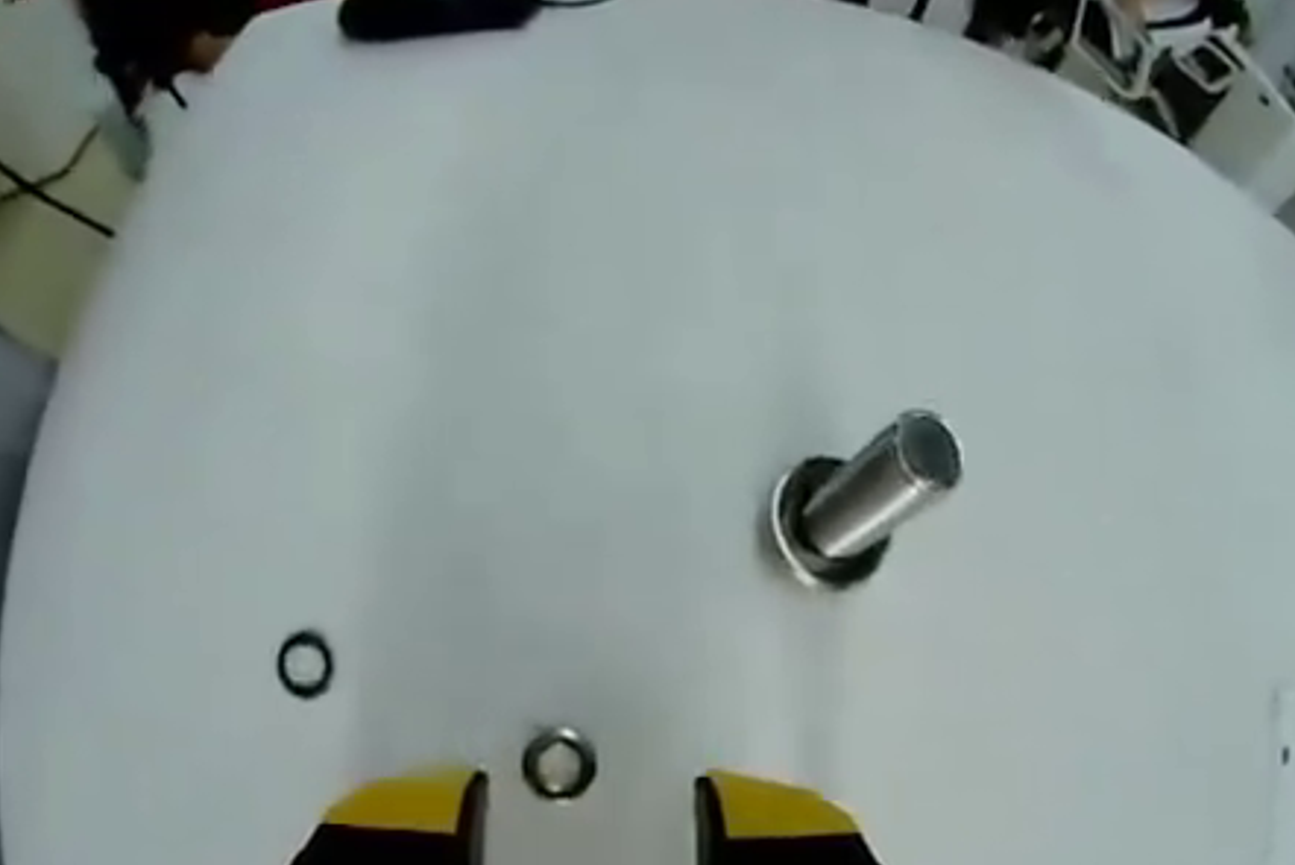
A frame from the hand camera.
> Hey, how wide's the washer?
0.7 inches
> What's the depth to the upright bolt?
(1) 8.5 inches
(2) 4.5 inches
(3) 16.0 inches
2
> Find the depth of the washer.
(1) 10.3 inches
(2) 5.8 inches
2
